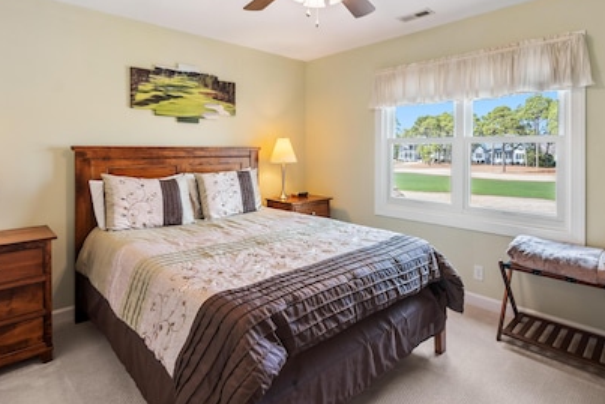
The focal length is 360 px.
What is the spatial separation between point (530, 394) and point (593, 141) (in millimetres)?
1689

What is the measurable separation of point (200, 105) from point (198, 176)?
2.50 feet

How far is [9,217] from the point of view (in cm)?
278

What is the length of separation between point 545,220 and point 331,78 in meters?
2.63

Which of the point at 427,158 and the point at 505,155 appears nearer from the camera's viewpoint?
the point at 505,155

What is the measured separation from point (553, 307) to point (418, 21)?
2534 mm

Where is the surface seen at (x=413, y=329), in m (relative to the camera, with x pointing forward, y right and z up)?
(2.23, 0.67, -0.74)

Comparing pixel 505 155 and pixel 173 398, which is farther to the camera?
pixel 505 155

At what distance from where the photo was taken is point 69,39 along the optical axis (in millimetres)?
2840

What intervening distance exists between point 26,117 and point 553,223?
13.1ft

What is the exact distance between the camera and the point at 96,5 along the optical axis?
2.82 meters

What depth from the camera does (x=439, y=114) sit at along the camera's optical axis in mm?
3305

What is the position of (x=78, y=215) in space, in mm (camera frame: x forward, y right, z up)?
(2994, -1725, -77)

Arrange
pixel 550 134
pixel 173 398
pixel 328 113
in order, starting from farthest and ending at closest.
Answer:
pixel 328 113, pixel 550 134, pixel 173 398

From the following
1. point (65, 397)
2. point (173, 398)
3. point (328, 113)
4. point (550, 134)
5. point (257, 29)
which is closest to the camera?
point (173, 398)

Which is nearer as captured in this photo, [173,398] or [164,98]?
[173,398]

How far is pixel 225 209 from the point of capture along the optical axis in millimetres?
3293

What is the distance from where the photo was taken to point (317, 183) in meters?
4.46

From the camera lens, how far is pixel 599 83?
2273mm

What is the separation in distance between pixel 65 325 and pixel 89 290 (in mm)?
426

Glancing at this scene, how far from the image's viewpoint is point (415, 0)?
2.55 metres

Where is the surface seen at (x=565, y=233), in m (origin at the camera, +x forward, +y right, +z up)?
(2.59, 1.94, -0.22)

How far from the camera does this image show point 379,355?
2.01m
